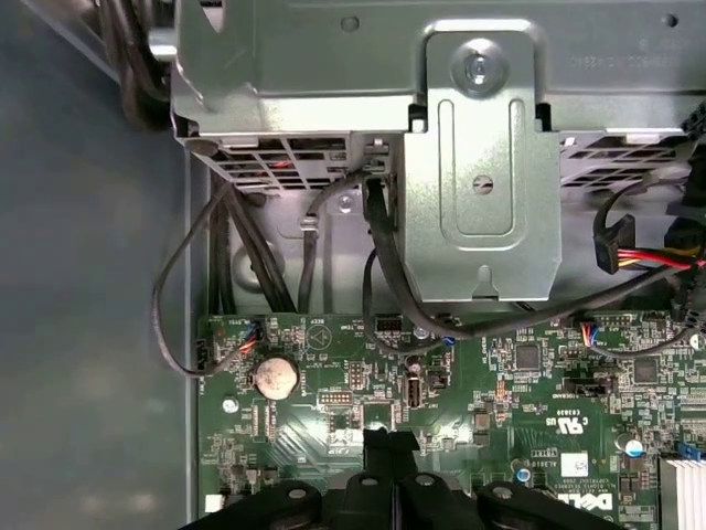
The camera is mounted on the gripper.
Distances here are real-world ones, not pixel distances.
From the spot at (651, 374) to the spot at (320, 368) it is 16.3 cm.
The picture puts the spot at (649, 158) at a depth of 17.0 cm.
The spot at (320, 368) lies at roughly 21.5 cm from the camera.
